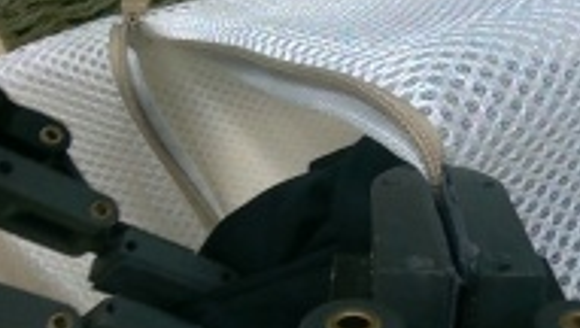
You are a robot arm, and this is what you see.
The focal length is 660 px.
From where the picture was taken, the point at 113,250 is about eighteen centimetres away.
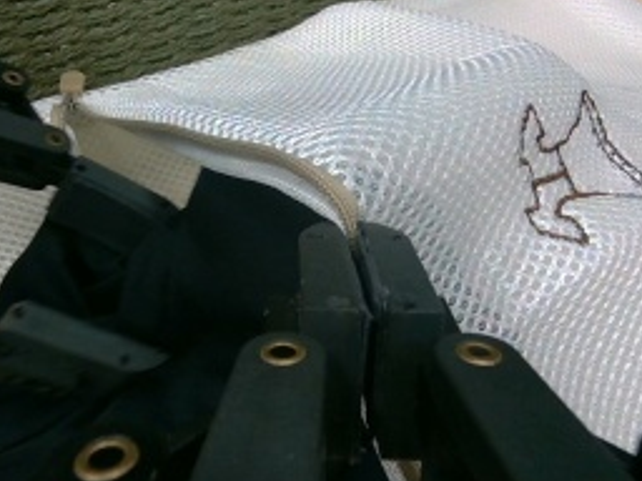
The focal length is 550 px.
From where the picture was taken, the black garment at 186,284 is about fifteen centimetres away.
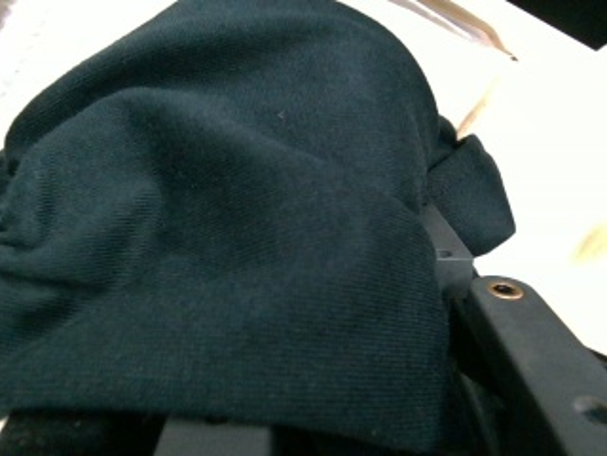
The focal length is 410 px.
From where the picture was taken, the cloth at 211,236 is about eight centimetres away.
